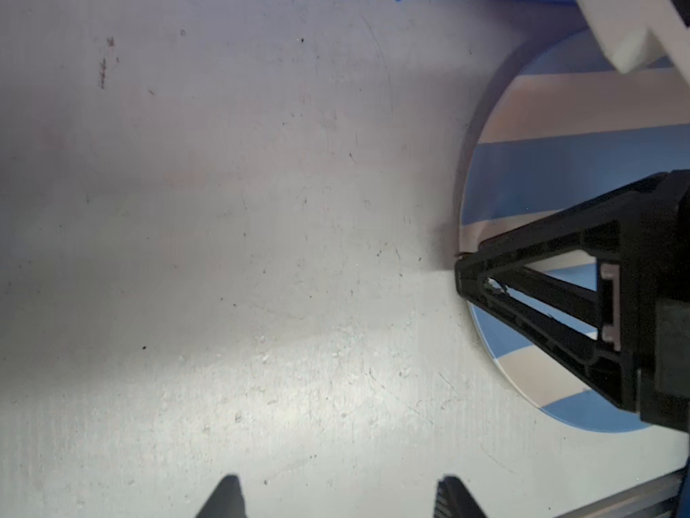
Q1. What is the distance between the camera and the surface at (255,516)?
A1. About 7.6 inches.

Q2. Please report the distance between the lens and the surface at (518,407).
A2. About 9.8 inches.

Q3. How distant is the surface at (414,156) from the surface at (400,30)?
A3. About 2.1 inches.

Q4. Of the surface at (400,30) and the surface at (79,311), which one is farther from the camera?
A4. The surface at (400,30).

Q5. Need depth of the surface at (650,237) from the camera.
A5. About 5.5 inches.

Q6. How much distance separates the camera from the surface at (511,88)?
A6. About 8.9 inches.

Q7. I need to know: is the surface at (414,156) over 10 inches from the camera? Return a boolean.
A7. False

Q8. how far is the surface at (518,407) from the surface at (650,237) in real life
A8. About 5.4 inches.

